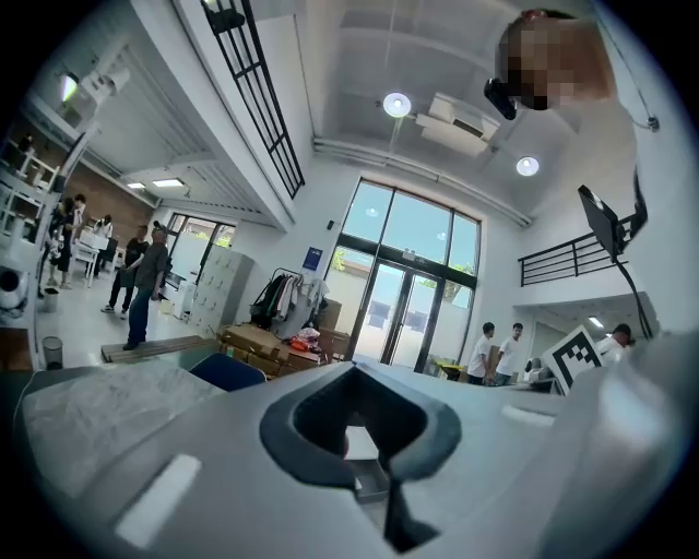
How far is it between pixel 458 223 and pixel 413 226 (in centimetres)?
124.9

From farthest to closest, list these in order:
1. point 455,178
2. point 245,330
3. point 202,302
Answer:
1. point 455,178
2. point 202,302
3. point 245,330

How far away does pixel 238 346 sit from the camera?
5.322 ft

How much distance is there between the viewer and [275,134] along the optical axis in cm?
197.2

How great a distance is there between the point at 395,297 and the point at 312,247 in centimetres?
194.6

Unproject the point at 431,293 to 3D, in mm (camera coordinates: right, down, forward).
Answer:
(1738, 264, 3308)

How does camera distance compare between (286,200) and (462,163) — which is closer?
(286,200)

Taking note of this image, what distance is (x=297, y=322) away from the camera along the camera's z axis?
2765 mm

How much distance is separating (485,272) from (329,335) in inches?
141.20

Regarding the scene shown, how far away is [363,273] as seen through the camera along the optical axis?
3360 mm

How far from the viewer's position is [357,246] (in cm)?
339.1

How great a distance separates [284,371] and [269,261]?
7.087 feet

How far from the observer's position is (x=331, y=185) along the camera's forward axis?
11.181 feet

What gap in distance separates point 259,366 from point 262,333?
567mm

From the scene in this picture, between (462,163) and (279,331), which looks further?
(462,163)

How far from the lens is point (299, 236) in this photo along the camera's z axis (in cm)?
316.7

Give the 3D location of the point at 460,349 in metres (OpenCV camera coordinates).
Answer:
(2.414, 1.521, 3.088)

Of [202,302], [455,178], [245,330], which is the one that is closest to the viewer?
[245,330]

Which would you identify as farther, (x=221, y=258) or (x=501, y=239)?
(x=501, y=239)

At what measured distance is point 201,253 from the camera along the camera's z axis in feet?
10.531

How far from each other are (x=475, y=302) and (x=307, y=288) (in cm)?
354.0

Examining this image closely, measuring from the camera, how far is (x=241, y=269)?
2749mm

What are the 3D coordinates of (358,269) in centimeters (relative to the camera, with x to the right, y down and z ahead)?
(17.5, -23.9, 337.2)
